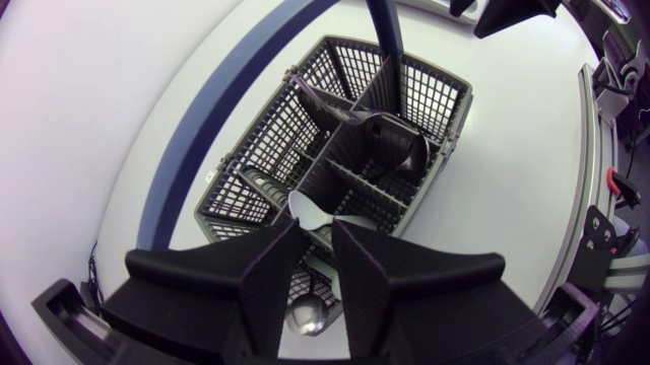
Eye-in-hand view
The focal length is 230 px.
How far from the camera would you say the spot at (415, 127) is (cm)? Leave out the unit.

25.0

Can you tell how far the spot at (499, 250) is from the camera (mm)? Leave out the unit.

185

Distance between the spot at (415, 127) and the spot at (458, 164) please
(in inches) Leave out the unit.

2.7

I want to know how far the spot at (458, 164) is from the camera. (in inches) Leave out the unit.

9.2

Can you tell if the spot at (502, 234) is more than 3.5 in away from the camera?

yes

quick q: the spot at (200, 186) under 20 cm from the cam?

no

